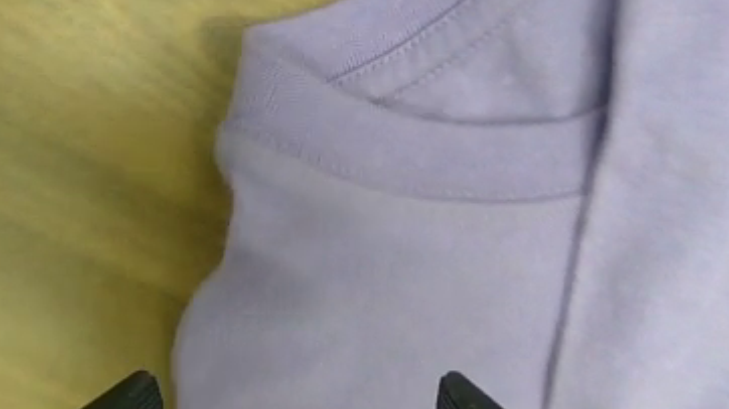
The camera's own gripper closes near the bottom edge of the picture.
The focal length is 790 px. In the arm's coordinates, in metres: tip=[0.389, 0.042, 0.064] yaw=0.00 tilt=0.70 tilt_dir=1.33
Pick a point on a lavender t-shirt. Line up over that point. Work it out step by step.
Lavender t-shirt: pixel (637, 182)
Where the gripper would land: (265, 331)
Gap right in the picture: about 0.093 m
Gap up in the picture: about 0.035 m
Picture right, in the arm's axes = (cos(yaw), sin(yaw)) = (cos(0.00), sin(0.00)) = (1.000, 0.000)
Picture up, in the arm's axes = (-sin(yaw), cos(yaw)) = (0.000, 1.000)
Move = gap right * picture right + gap up * picture up = 0.093 * (1.000, 0.000) + 0.035 * (0.000, 1.000) = (0.093, 0.035) m
Target = tip + move = (0.389, 0.042) + (0.093, 0.035) = (0.482, 0.077) m
Distance to move = sqrt(0.093^2 + 0.035^2) = 0.099 m
Lined up to begin with (within 0.02 m)? 0.099 >= 0.02, so no
